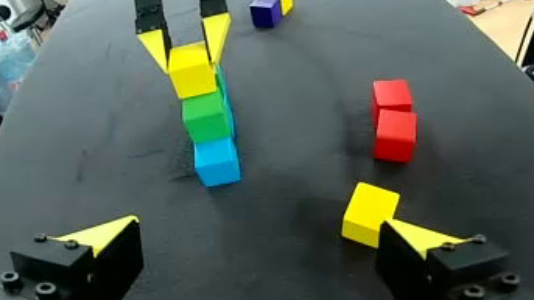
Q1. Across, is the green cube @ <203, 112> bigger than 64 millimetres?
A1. Nope.

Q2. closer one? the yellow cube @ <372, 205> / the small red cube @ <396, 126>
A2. The yellow cube.

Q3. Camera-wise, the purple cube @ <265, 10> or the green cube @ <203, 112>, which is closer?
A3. The green cube.

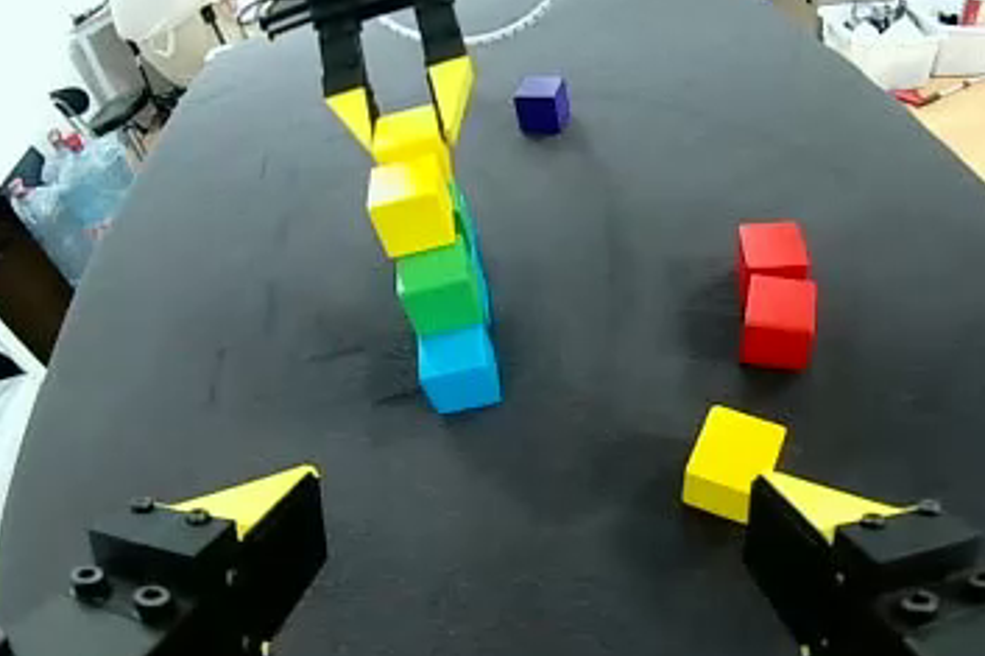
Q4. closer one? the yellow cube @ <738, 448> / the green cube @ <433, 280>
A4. The yellow cube.

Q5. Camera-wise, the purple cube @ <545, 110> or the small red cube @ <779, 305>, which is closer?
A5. The small red cube.

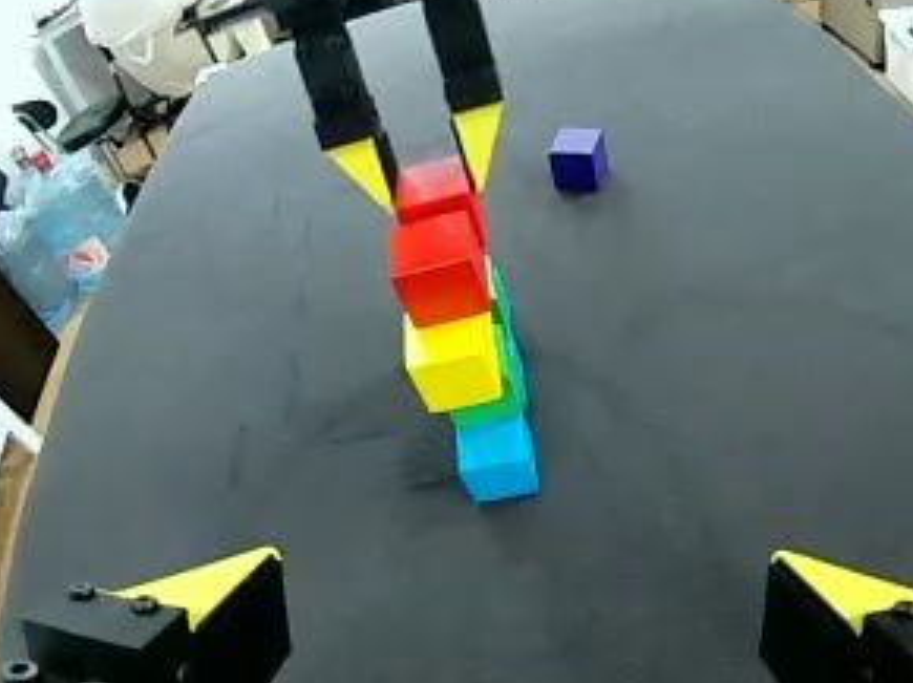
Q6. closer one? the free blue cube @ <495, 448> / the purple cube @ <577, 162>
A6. The free blue cube.

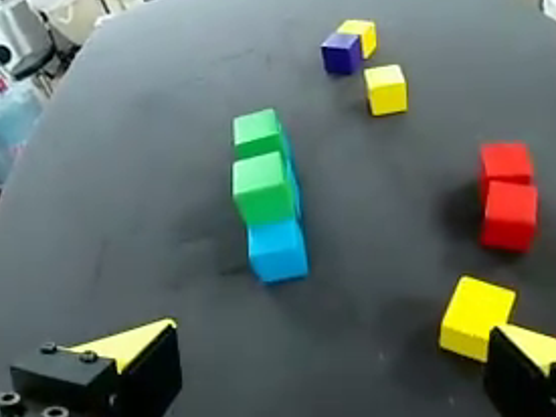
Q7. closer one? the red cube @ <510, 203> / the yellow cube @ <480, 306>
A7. The yellow cube.

